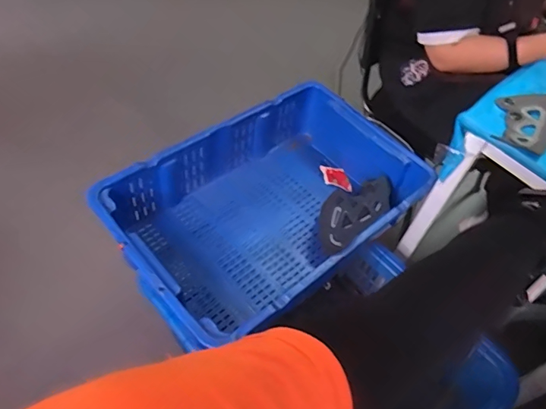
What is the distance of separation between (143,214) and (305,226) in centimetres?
37.6

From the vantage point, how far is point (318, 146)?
1.330m

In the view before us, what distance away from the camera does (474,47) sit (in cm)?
105.4

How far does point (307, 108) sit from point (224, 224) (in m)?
0.397

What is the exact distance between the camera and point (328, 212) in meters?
1.028

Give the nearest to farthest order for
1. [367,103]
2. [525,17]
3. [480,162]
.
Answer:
[480,162] < [525,17] < [367,103]

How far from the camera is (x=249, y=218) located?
1.097 meters

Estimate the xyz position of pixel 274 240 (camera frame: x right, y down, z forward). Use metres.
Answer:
(0.003, 0.084, 1.066)

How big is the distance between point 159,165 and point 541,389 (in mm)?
899

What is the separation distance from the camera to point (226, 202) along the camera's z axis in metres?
1.114

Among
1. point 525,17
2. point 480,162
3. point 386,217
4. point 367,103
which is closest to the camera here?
point 386,217

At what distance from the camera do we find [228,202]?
3.667 feet

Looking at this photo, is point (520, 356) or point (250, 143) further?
point (520, 356)

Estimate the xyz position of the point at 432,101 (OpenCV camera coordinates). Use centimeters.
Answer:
(41.5, -26.9, 119.6)

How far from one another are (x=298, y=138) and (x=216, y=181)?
0.966 feet

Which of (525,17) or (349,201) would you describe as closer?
(349,201)

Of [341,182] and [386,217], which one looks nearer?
[386,217]

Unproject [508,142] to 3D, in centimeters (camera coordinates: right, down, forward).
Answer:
(41.3, -10.9, 80.2)

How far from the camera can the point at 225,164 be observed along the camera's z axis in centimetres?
116.2

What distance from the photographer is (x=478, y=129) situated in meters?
0.836

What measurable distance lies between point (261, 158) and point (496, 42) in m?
0.621

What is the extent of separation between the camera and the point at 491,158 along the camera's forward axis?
0.882m

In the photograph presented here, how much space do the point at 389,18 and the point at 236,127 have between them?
0.510 metres
